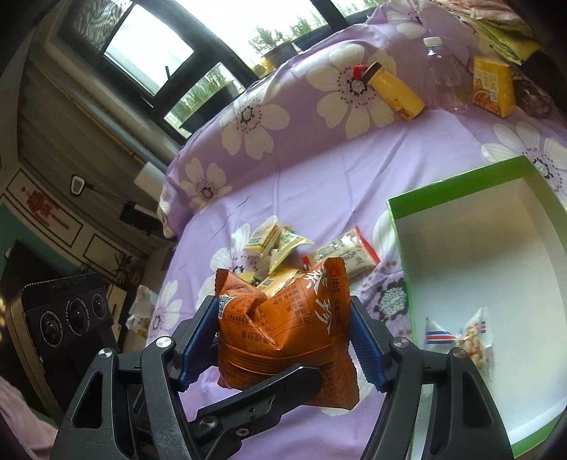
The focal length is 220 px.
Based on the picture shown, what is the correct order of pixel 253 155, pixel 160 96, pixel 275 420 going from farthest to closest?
pixel 160 96
pixel 253 155
pixel 275 420

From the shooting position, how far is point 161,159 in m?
1.227

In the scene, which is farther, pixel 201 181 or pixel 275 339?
pixel 201 181

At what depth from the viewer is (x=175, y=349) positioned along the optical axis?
7.1 cm

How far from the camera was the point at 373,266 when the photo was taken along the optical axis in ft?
0.835

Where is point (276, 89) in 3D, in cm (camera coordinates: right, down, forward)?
(-1.5, -38.8, 45.8)

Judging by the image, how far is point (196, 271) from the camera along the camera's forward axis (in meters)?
0.516

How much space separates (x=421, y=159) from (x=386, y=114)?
189 millimetres

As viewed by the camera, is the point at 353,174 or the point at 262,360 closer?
the point at 262,360

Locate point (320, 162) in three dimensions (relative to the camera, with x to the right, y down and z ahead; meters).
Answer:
(0.084, -0.174, 0.451)

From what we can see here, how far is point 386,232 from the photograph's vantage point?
0.268 m

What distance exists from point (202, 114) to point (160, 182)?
20.29 inches

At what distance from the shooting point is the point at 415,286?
20.7 centimetres

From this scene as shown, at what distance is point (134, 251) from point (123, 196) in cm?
105.2

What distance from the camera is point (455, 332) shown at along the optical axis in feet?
0.496

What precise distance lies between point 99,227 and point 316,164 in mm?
2527

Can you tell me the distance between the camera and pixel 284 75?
1.472 ft

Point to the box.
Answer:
[403,243]
